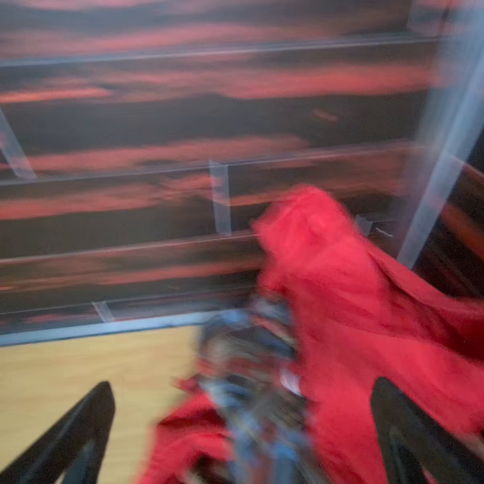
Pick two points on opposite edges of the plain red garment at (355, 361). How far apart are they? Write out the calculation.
Actual span ≈ 21.0 cm
Opposite edges: (309, 435), (412, 272)
Span in the image = √((412 − 309)² + (435 − 272)²) = 193 px
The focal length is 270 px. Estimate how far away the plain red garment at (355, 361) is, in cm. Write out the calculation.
Distance from the camera = focal length × actual span ÷ span in the image = 270 × 21.0 ÷ 193 = 29.4 cm
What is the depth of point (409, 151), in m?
0.361
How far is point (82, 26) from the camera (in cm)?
24.1
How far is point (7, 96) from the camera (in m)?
0.265
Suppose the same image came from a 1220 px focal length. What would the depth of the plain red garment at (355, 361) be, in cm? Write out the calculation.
Distance from the camera = focal length × actual span ÷ span in the image = 1220 × 21.0 ÷ 193 = 132.7 cm
